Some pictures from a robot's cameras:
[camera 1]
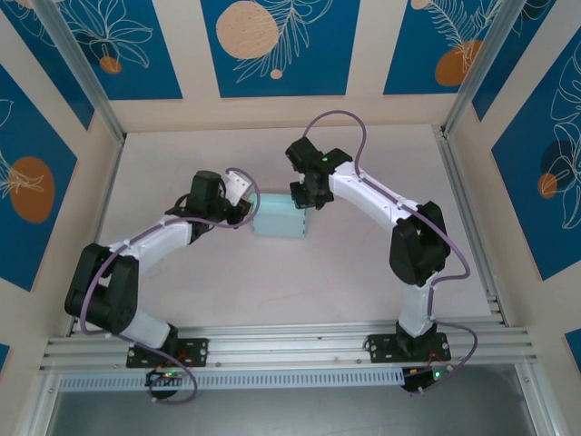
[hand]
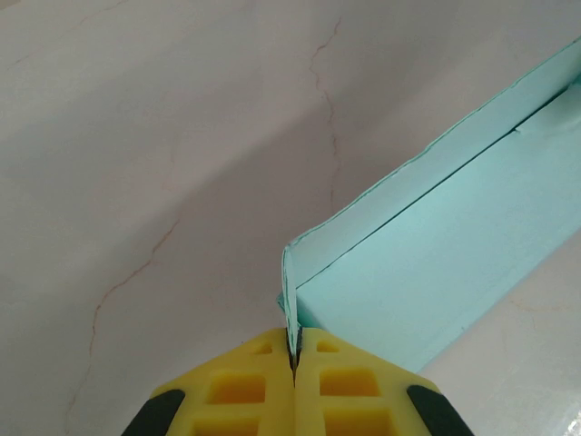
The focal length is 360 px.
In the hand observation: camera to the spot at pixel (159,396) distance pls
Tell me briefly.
The spot at pixel (159,396) sits about 2.4 inches away.
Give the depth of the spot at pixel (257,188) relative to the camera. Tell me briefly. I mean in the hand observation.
Depth: 9.5 inches.
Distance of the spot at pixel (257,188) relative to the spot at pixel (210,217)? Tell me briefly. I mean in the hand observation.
1.5 inches or so.
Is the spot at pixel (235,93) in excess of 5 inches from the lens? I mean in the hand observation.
Yep.
